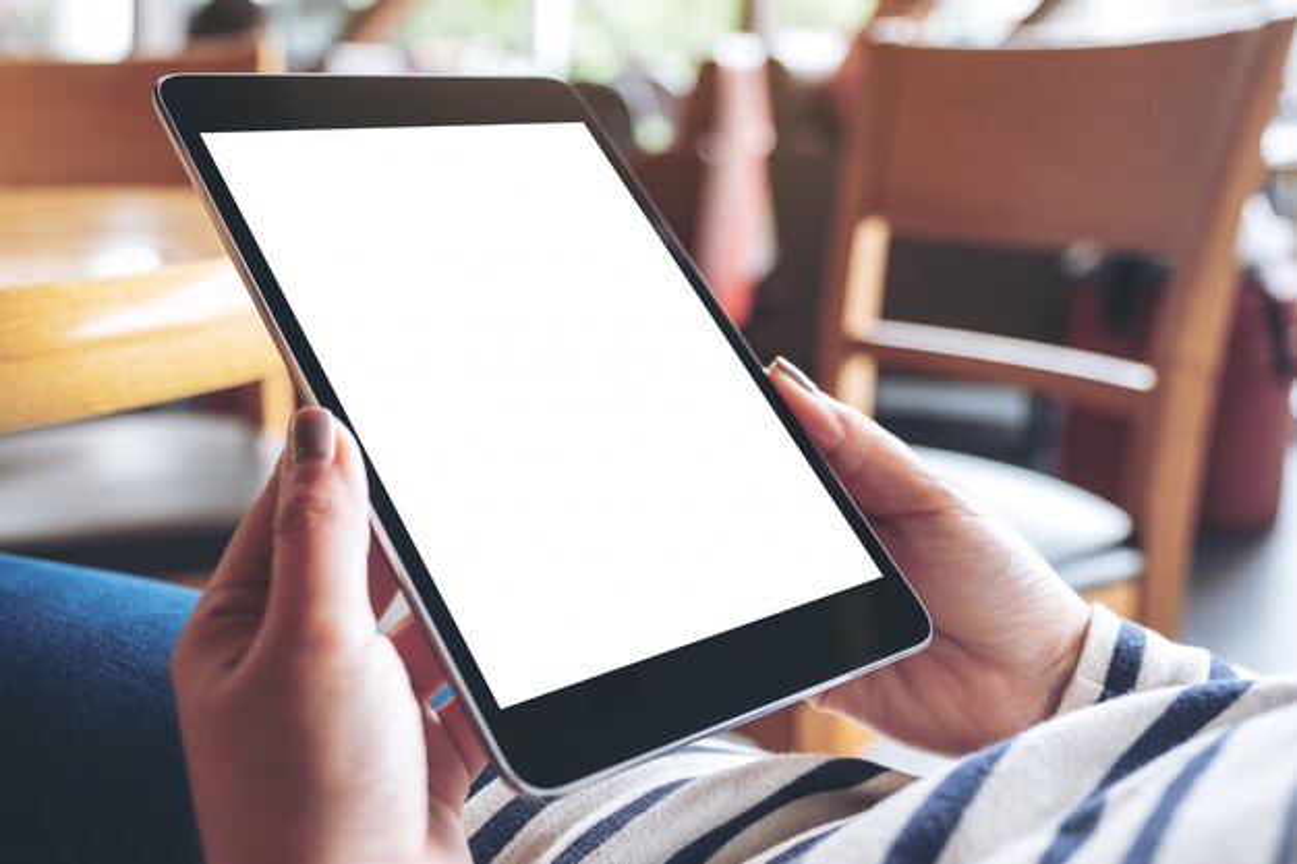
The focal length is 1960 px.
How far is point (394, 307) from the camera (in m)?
0.448
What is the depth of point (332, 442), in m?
0.392
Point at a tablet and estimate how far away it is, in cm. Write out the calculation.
Pixel: (541, 411)
Edge pixels: (280, 81), (771, 709)
Size in the image = √((771 − 280)² + (709 − 81)²) = 797 px
Real size ≈ 18.5 cm
Depth = focal length × real size ÷ size in the image = 1960 × 18.5 ÷ 797 = 45.5 cm
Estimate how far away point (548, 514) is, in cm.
44.4
